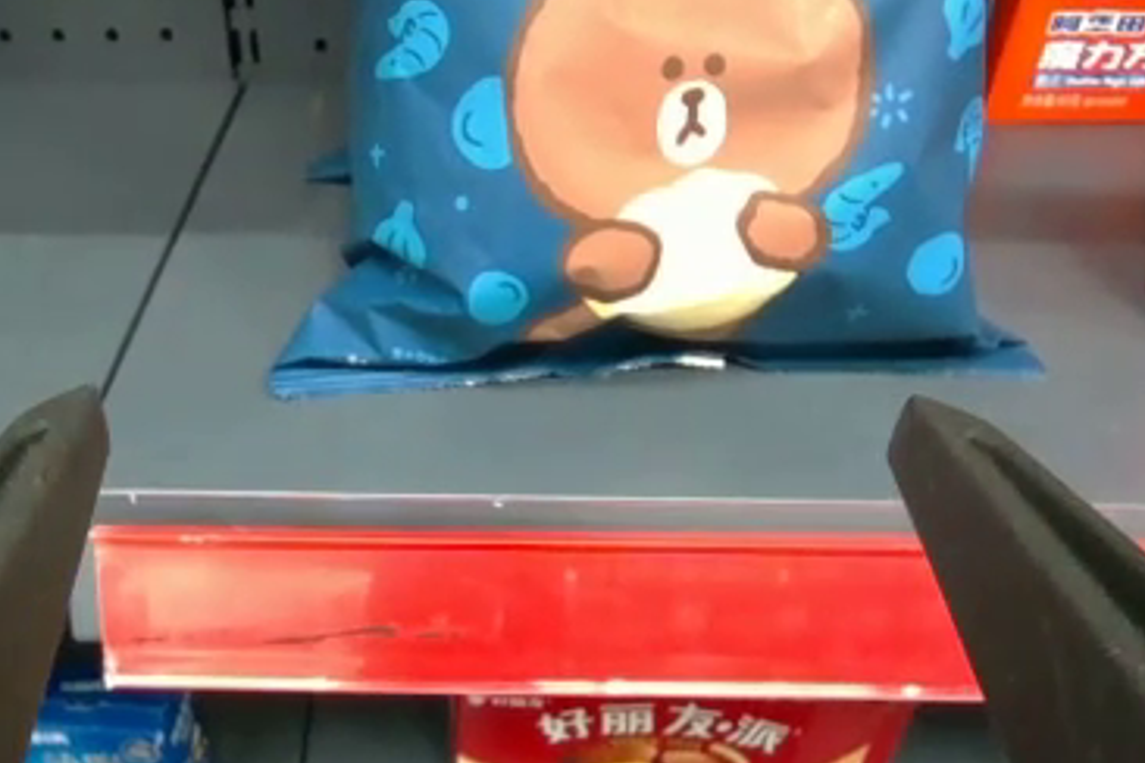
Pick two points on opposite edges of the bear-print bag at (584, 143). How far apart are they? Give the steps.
Real size ≈ 16.5 cm
Endpoints: (353, 145), (982, 140)
Apparent size = √((982 − 353)² + (145 − 140)²) = 629 px
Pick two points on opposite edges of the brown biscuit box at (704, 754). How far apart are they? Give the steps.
Real size ≈ 26.5 cm
Endpoints: (457, 745), (885, 762)
Apparent size = √((885 − 457)² + (762 − 745)²) = 428 px
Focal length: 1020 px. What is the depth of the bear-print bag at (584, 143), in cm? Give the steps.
Depth = focal length × real size / apparent size = 1020 × 16.5 / 629 = 26.8 cm
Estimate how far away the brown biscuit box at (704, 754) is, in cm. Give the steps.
Depth = focal length × real size / apparent size = 1020 × 26.5 / 428 = 63.2 cm
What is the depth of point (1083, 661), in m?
0.087
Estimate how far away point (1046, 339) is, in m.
0.306
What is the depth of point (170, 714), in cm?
56.8
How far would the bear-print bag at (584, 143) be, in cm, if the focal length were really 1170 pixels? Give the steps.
Depth = focal length × real size / apparent size = 1170 × 16.5 / 629 = 30.7 cm
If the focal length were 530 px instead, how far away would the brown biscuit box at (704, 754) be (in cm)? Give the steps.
Depth = focal length × real size / apparent size = 530 × 26.5 / 428 = 32.8 cm
